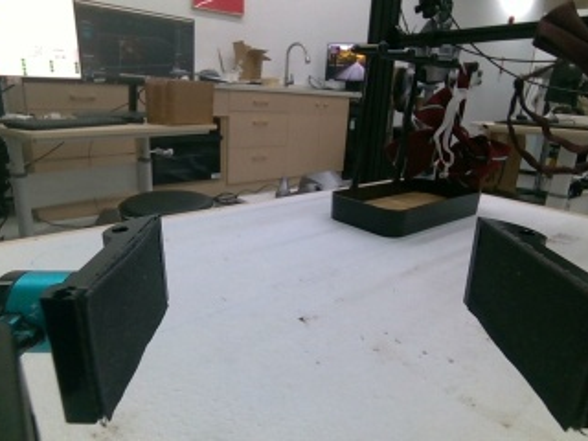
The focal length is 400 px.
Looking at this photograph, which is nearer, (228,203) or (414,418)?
(414,418)

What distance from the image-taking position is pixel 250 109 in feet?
9.774

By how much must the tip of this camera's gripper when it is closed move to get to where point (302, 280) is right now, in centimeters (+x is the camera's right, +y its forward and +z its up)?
(0.1, 20.0, -3.9)

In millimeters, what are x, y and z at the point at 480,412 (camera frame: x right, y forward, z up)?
(87, 189, -90)

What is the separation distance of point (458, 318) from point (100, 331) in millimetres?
253

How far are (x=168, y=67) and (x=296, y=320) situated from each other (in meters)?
1.923

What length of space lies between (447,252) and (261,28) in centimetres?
323.5

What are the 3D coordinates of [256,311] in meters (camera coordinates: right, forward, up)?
(-0.025, 0.265, -0.061)

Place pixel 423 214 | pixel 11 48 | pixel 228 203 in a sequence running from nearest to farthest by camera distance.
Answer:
pixel 423 214
pixel 11 48
pixel 228 203

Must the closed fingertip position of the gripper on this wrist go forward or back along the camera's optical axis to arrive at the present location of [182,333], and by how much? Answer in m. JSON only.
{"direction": "forward", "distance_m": 0.121}

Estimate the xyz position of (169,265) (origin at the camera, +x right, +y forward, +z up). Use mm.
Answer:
(-102, 324, -37)

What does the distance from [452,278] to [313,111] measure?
3.180 metres

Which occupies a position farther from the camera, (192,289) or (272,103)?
(272,103)

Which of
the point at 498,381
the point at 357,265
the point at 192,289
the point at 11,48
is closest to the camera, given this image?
the point at 498,381

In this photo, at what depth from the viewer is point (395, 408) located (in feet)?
0.616

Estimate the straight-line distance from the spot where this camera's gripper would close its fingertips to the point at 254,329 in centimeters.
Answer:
14.5

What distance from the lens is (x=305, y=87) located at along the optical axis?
129.48 inches

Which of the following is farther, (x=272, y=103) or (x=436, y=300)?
(x=272, y=103)

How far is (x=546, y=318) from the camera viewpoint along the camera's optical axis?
0.254 ft

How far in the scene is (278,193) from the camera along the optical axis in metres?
2.815

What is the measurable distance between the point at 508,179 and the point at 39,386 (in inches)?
105.46

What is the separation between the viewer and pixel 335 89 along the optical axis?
11.980 feet

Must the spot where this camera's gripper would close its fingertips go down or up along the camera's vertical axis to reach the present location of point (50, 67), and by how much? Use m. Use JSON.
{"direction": "up", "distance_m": 0.602}

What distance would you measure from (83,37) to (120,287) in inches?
75.53

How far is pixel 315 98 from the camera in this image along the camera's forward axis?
3.340 m

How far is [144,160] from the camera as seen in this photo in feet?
6.405

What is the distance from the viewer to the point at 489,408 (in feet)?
0.630
